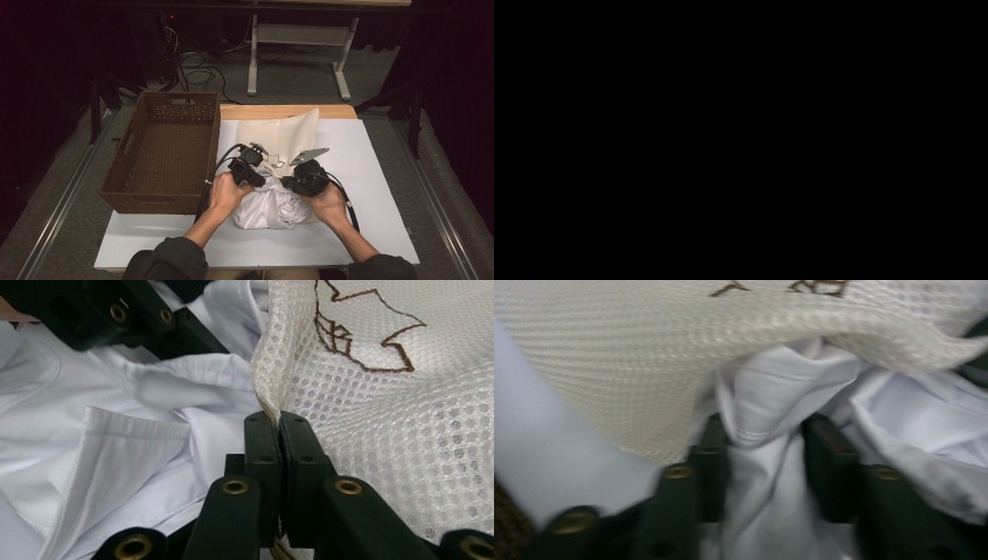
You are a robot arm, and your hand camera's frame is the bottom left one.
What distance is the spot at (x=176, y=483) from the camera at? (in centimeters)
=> The camera is 17 cm from the spot at (x=176, y=483).
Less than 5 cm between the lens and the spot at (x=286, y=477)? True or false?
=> False
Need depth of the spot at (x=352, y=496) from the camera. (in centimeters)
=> Close to 7 cm.
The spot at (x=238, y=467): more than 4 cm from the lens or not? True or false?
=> True
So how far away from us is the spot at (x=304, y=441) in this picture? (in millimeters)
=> About 90 mm from the camera.
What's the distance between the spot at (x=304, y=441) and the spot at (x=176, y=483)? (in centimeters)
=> 10 cm or so.
